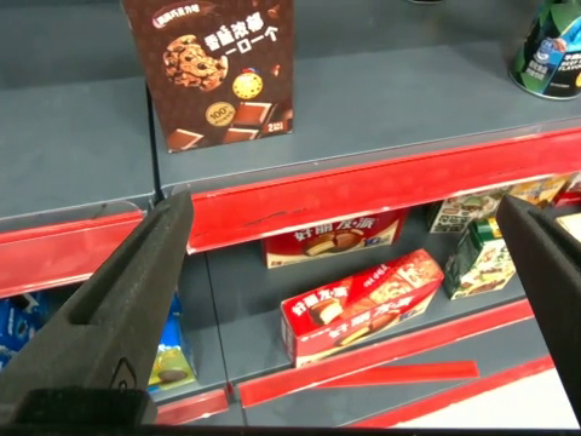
[request] Estimate depth: the brown cookie box at (214, 70). Use meters.
[reply] Roughly 0.254 m.
[request] For this image, determine the depth of the surface at (233, 344). Use meters.
[reply] Roughly 0.632 m.
[request] Tell me the distance from the viewpoint to the surface at (368, 253). Use meters.
[reply] Roughly 0.746 m.
[request] Of the surface at (276, 216) and the surface at (39, 365), which is a longer way from the camera?
[reply] The surface at (276, 216).
[request] Please give distance of the brown cookie box at (214, 70) from the surface at (432, 59). Use meters.
[reply] Roughly 0.235 m.
[request] Is the surface at (432, 59) nearer the camera than the surface at (26, 120) is? Yes or no?
[reply] No.
[request] please estimate depth for the surface at (230, 200)
Use meters.
[reply] Roughly 0.281 m.
[request] Report the point-to-point distance between the surface at (233, 344) and the surface at (368, 253). Use meters.
[reply] Roughly 0.294 m.
